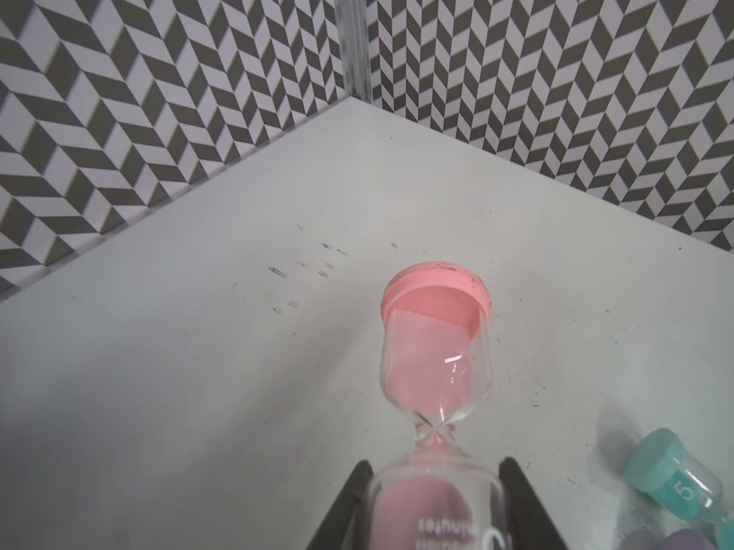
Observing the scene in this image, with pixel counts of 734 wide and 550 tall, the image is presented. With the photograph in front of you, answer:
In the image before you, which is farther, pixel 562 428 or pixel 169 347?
pixel 169 347

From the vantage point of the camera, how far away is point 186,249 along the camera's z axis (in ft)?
1.11

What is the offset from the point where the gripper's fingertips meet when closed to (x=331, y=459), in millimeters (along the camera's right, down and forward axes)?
(-37, 63, 119)

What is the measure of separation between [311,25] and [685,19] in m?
0.45

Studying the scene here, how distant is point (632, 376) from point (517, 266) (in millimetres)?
132

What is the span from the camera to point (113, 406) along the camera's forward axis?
24.8 cm

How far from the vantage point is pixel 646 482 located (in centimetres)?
16.4

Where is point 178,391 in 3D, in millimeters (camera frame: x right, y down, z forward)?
(-137, 82, 249)

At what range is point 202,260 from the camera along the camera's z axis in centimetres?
32.8

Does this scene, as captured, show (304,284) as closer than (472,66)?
Yes

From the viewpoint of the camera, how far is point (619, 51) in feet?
1.08

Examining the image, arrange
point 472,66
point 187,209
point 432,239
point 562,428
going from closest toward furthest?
point 562,428
point 432,239
point 187,209
point 472,66

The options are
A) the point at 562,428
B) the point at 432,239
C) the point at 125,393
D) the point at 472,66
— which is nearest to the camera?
the point at 562,428

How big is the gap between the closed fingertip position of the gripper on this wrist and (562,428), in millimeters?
183

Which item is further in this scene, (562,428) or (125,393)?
(125,393)

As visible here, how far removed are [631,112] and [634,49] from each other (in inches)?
2.50

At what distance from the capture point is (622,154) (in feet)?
1.24

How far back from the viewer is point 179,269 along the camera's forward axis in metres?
0.32

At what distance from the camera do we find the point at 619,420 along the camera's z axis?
0.21 meters

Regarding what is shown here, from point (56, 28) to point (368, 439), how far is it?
0.40 metres

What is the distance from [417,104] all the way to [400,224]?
0.999ft

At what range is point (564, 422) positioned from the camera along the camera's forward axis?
20.9 centimetres

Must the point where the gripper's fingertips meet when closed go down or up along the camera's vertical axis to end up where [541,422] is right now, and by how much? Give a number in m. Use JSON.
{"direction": "down", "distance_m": 0.049}

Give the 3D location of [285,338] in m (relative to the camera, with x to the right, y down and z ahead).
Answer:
(-0.065, 0.051, 0.268)

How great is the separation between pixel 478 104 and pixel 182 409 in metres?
0.51

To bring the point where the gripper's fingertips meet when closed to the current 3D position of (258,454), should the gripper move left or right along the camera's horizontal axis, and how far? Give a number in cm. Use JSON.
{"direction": "left", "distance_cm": 8.7}

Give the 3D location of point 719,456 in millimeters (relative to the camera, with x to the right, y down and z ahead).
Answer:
(261, 126, 185)
